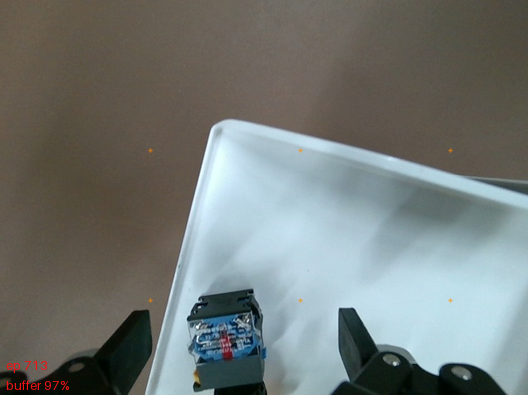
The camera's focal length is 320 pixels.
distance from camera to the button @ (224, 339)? 169 mm.
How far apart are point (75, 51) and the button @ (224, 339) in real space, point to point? 368 mm.
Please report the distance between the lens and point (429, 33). 360 mm.
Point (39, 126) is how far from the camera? 375 mm.
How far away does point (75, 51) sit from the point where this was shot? 362 mm.
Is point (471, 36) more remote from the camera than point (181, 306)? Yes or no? Yes.
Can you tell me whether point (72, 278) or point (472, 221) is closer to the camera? Point (472, 221).
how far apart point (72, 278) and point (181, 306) 285 mm.
